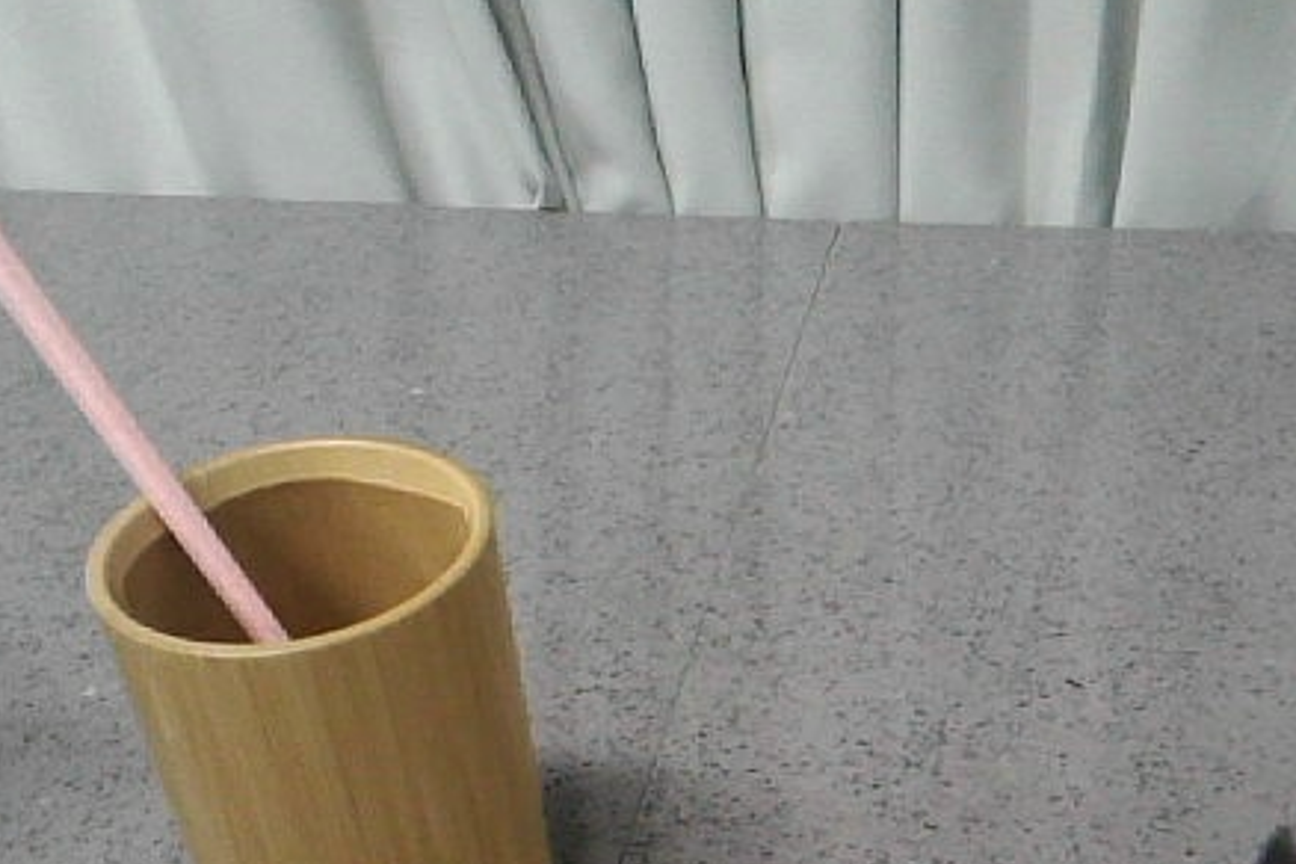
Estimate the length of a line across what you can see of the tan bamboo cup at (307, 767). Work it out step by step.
Actual size ≈ 7.6 cm
Endpoints: (179, 817), (518, 685)
Apparent size = √((518 - 179)² + (817 - 685)²) = 364 px
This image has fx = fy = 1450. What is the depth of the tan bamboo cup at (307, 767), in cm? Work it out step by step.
Depth = focal length × actual size / apparent size = 1450 × 7.6 / 364 = 30.3 cm
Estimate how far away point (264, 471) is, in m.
0.341
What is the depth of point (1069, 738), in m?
0.439
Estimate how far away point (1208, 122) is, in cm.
70.4
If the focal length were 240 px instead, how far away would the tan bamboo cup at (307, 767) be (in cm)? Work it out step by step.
Depth = focal length × actual size / apparent size = 240 × 7.6 / 364 = 5.0 cm
